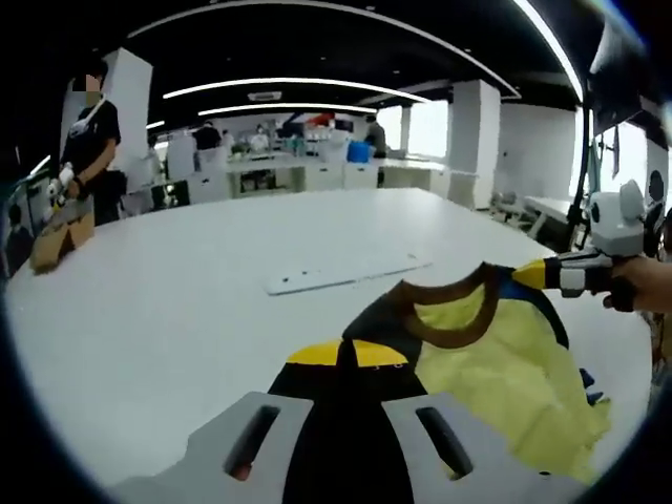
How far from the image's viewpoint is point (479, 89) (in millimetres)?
2523

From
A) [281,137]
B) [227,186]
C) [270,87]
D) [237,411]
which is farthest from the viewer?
[281,137]

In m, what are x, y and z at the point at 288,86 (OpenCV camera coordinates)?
(-1.347, -3.810, 4.111)

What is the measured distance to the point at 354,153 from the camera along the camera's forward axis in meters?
2.27

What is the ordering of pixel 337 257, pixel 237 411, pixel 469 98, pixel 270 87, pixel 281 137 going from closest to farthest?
1. pixel 237 411
2. pixel 337 257
3. pixel 469 98
4. pixel 270 87
5. pixel 281 137

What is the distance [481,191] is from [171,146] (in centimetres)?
433.5

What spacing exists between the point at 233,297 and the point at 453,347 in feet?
0.91

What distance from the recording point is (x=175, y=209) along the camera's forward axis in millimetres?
659

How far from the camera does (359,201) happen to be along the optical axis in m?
0.73

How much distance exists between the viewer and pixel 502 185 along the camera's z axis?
3409mm

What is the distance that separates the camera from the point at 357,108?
17.802 feet

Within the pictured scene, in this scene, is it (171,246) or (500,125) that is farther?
(500,125)

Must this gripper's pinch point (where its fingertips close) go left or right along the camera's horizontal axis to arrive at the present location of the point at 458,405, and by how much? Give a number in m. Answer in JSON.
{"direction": "right", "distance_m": 0.041}

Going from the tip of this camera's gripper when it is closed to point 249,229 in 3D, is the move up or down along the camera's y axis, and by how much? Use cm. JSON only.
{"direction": "up", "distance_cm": 9.6}

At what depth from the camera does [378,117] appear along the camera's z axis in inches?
220.57

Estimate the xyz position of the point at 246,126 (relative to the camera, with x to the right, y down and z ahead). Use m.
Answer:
(-2.611, -3.210, 4.815)

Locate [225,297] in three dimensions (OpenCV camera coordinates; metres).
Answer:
(-0.168, 0.068, 0.274)

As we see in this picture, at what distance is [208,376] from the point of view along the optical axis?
161mm

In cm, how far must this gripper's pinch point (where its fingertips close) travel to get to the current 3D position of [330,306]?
15.6

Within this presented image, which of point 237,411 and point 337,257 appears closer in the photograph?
point 237,411

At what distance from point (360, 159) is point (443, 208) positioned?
5.901 feet

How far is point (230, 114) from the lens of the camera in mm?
4555

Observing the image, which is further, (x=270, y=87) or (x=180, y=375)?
(x=270, y=87)

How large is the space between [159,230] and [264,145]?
5457 millimetres

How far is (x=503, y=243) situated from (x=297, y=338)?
1.769 feet

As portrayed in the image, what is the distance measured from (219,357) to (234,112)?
6.37 m

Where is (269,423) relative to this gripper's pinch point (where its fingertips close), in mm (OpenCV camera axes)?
(-22, 6, -72)
